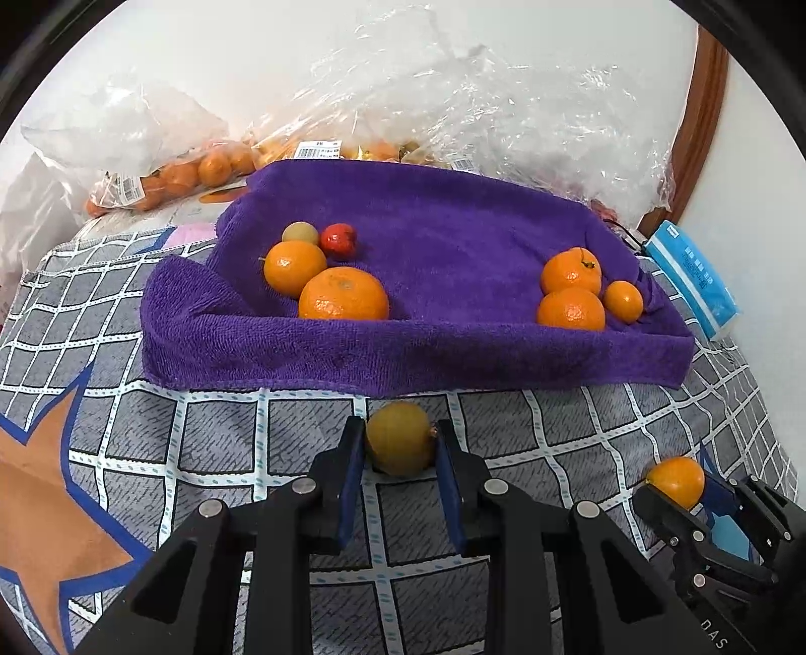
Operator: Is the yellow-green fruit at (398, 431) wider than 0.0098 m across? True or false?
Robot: True
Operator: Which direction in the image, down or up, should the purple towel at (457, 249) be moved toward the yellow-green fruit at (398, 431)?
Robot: down
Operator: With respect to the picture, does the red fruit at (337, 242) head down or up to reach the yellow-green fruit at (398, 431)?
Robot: down
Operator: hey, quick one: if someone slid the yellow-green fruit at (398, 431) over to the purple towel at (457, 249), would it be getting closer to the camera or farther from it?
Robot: farther
